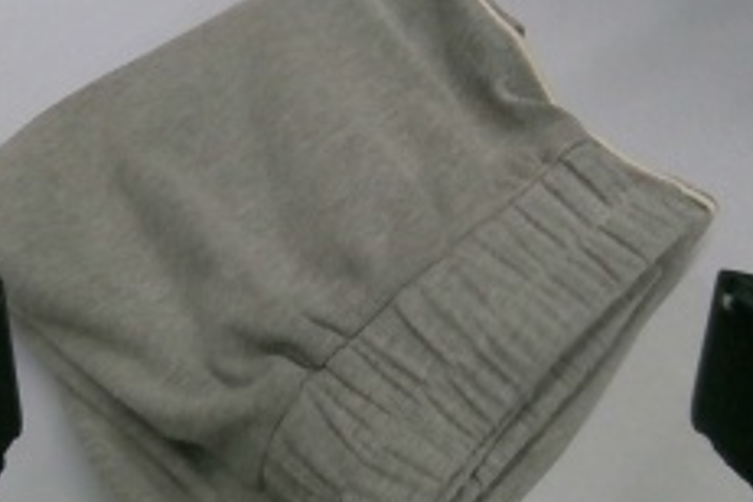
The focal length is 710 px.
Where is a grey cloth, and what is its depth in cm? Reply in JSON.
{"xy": [334, 259], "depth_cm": 20.4}
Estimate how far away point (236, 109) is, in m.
0.251
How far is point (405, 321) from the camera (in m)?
0.193
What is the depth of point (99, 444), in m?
0.192
